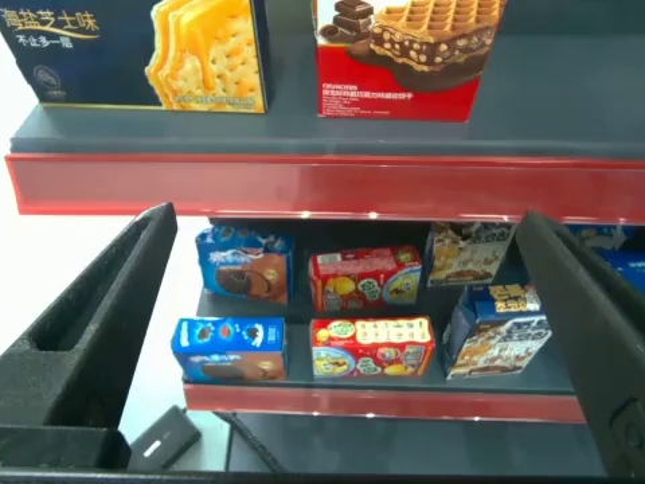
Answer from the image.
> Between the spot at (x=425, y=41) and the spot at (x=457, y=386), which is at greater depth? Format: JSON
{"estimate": "spot at (x=457, y=386)"}
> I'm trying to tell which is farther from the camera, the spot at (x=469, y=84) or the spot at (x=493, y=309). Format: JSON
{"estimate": "spot at (x=493, y=309)"}
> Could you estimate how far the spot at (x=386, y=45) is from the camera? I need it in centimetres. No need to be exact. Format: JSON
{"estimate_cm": 24}
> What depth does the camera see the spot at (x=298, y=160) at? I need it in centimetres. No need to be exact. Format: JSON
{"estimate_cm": 25}
